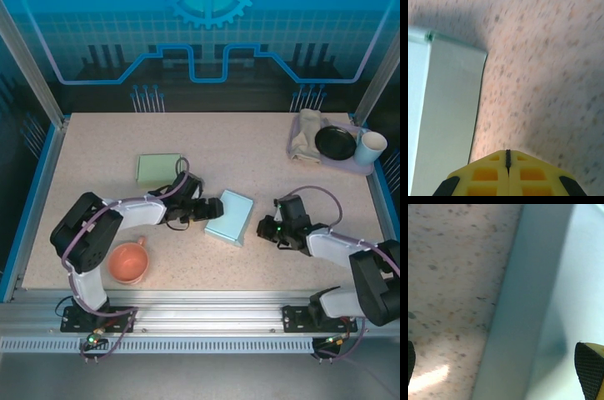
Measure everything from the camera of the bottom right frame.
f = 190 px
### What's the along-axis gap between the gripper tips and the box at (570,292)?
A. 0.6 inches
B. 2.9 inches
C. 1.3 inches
A

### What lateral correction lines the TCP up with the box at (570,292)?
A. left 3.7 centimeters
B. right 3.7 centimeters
B

